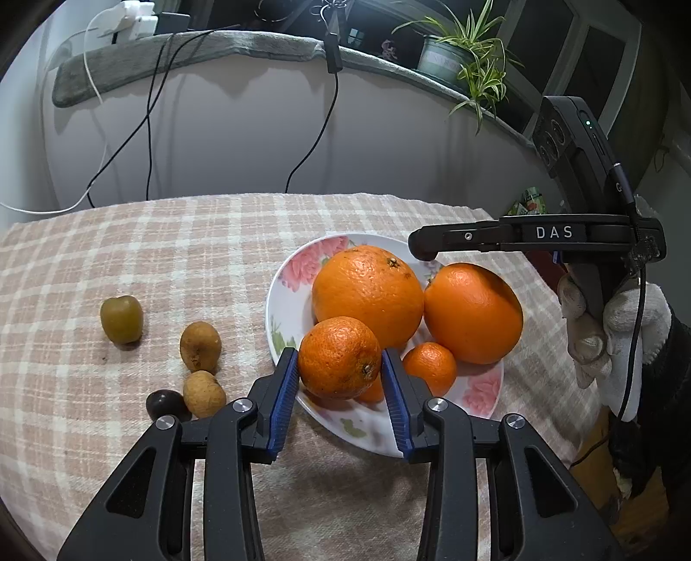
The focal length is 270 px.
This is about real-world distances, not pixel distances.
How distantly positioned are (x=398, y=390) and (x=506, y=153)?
721 millimetres

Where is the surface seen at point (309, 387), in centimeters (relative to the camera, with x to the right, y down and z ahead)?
(-1.4, 4.4, 10.9)

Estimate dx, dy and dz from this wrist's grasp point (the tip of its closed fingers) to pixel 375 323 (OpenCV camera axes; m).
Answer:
(0.019, -0.015, 0.013)

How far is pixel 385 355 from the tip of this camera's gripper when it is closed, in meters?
0.027

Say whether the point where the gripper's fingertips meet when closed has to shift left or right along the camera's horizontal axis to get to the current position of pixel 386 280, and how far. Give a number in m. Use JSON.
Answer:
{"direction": "right", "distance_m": 0.026}

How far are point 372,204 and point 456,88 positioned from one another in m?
0.362

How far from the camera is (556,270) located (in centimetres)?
62.2

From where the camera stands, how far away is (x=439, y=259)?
0.296m

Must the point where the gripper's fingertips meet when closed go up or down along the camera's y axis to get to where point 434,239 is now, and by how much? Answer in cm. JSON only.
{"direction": "up", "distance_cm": 6.7}

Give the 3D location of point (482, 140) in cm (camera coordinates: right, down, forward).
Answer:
(32.9, -34.1, 48.5)

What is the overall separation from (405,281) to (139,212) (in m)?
0.260

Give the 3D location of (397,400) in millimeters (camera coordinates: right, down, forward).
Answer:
(19, 38, 82)

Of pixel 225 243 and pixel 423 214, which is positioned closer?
pixel 225 243

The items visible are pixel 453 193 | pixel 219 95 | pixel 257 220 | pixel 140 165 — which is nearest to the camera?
pixel 257 220

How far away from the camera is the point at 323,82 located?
31.9 cm

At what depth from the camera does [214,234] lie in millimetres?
220

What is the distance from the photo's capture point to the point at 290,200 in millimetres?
288

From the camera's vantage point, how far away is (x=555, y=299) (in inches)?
12.66

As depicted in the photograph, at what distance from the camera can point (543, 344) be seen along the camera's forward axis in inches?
9.70

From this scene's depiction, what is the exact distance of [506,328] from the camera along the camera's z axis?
0.458 feet

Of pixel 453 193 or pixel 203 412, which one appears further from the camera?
pixel 453 193

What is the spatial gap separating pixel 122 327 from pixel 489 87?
527mm

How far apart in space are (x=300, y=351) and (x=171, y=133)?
0.400 meters

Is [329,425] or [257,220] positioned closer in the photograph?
[329,425]

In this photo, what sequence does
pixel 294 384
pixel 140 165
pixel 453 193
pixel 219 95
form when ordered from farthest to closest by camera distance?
pixel 453 193 > pixel 140 165 > pixel 219 95 > pixel 294 384

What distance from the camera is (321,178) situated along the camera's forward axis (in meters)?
0.467

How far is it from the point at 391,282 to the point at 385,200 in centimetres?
23.8
